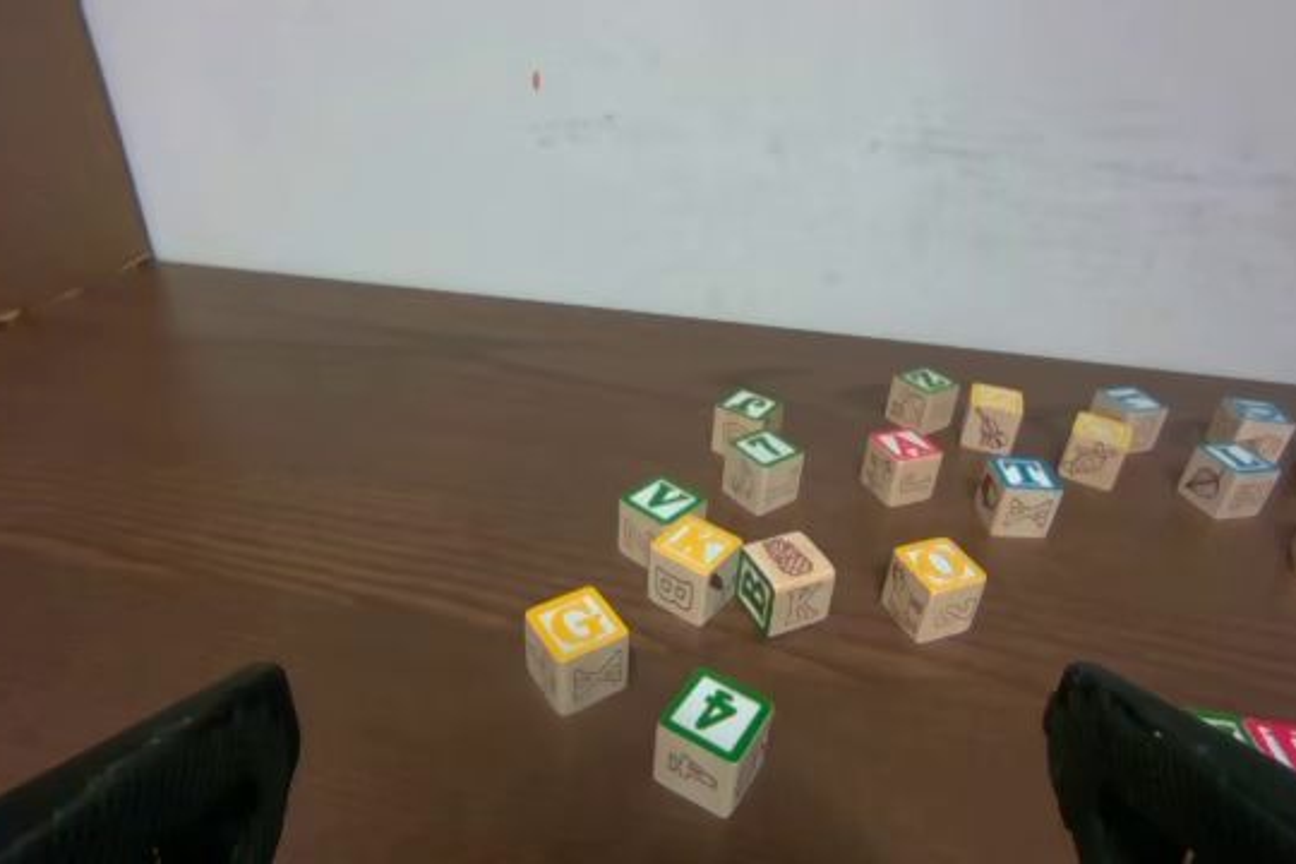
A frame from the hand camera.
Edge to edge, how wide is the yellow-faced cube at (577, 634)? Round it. 0.04 meters
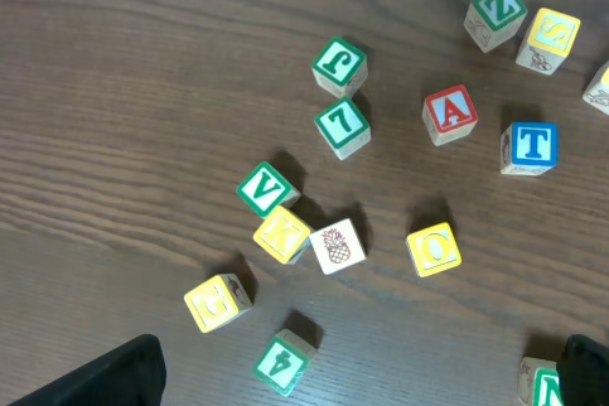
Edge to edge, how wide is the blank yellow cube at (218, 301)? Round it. 0.04 meters
